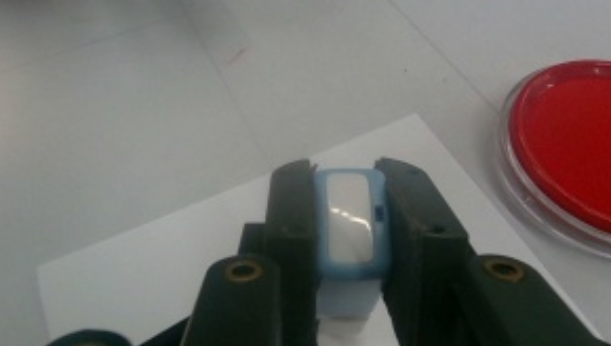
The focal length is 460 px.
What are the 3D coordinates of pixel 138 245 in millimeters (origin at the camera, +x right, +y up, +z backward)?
(-57, -25, -154)

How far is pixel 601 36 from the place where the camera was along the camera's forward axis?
8.11 inches

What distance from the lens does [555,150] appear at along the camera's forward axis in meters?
0.156

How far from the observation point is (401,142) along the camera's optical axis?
0.176 meters

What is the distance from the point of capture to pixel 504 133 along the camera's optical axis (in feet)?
0.537

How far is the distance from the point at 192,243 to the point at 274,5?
0.423 feet

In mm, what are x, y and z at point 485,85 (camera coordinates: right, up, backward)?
(75, 37, -191)

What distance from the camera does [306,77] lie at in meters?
0.197

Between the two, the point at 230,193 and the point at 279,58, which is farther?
the point at 279,58

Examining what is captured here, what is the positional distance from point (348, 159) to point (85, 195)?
9.7 centimetres

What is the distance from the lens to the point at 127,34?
214 mm

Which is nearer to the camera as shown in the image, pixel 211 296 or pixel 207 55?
pixel 211 296

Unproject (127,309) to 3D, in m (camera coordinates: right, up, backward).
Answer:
(-0.055, -0.042, -0.142)

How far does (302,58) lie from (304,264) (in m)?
0.144

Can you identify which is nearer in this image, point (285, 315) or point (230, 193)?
point (285, 315)

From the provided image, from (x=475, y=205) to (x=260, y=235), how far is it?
0.102 m

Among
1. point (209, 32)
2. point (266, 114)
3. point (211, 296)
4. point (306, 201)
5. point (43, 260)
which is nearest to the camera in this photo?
point (211, 296)

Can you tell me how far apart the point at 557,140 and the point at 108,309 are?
159 millimetres

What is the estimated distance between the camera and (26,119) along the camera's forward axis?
187 millimetres

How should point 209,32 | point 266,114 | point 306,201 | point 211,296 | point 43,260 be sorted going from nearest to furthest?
point 211,296
point 306,201
point 43,260
point 266,114
point 209,32

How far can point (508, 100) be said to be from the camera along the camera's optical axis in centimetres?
17.2

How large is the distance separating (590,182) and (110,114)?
0.588 ft

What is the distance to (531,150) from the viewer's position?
15.5cm
